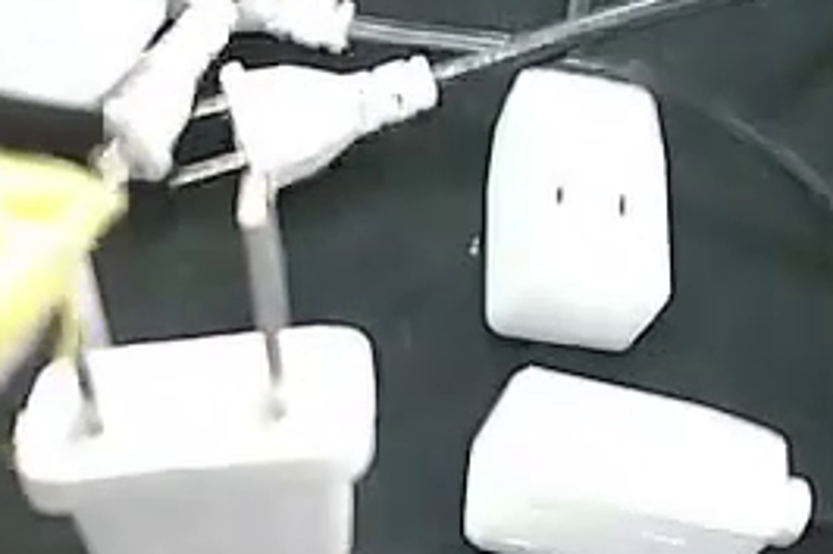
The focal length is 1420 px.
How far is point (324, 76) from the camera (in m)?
0.259
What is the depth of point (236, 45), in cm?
27.0
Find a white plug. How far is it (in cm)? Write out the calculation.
Pixel: (577, 195)
Endpoints: (576, 73), (576, 345)
Apparent size = 345 - 73 = 272 px
Real size: about 5.1 cm
Depth = focal length * real size / apparent size = 1420 * 5.1 / 272 = 26.6 cm
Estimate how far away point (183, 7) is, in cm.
26.0
